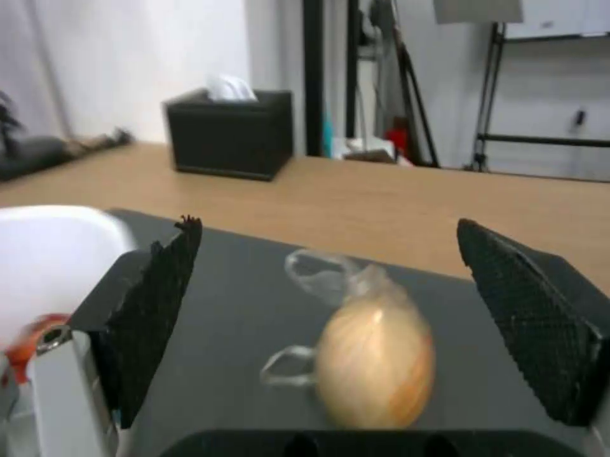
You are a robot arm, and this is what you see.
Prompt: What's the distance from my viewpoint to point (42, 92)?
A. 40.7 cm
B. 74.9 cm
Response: B. 74.9 cm

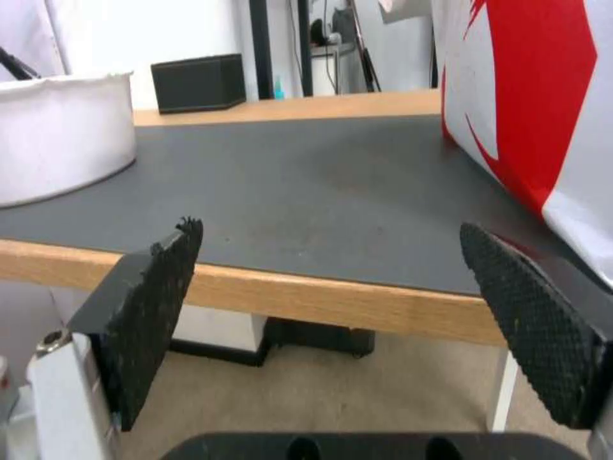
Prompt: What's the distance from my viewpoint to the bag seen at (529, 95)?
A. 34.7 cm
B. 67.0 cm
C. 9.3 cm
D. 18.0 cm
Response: D. 18.0 cm

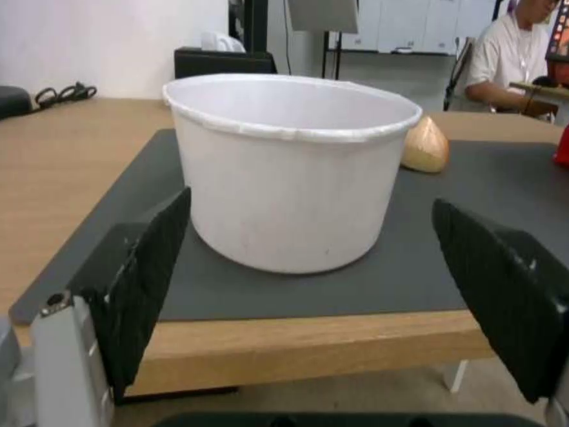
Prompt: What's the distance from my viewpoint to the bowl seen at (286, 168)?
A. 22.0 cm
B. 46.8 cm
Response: A. 22.0 cm

